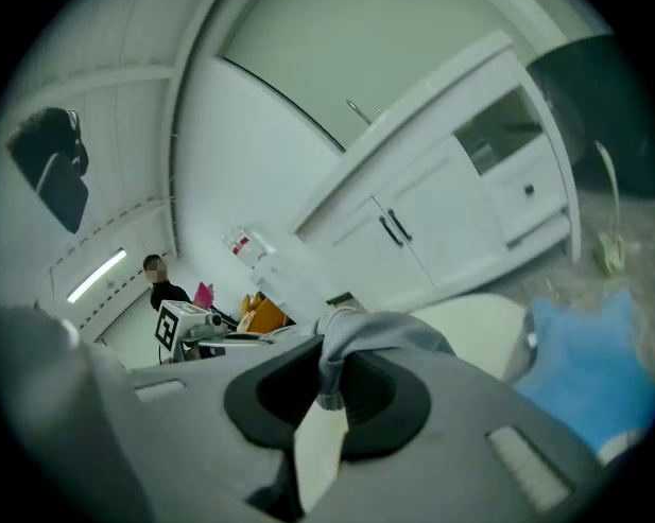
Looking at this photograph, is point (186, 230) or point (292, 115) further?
point (186, 230)

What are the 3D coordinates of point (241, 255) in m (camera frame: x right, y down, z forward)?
(-0.807, -0.058, 1.404)

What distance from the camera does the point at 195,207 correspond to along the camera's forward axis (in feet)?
5.49

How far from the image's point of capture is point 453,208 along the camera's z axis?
393 millimetres

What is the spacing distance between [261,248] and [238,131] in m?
1.04

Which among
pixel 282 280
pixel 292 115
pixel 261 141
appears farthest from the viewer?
pixel 282 280

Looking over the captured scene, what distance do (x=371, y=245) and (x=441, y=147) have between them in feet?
1.24

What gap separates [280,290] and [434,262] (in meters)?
1.25

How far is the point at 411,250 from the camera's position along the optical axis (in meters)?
0.52

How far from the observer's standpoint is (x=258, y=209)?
1301mm

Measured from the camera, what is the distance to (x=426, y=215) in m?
0.44

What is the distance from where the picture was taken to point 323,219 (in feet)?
1.88

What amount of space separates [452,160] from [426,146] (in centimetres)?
8.3

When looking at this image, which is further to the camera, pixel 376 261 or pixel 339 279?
pixel 339 279

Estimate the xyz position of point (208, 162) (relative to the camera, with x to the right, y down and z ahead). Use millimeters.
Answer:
(-1152, -949, 1193)

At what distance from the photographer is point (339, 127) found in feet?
2.60

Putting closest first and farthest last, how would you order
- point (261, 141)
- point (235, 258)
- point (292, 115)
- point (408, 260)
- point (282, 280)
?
point (408, 260) → point (292, 115) → point (261, 141) → point (282, 280) → point (235, 258)

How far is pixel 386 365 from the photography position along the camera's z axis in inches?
2.68

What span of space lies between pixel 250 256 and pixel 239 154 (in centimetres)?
89.5

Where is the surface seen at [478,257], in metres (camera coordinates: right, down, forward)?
(0.524, -0.012, 0.435)

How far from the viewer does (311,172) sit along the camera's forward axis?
950 mm

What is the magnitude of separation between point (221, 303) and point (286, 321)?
2.58 metres

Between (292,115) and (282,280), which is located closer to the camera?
(292,115)
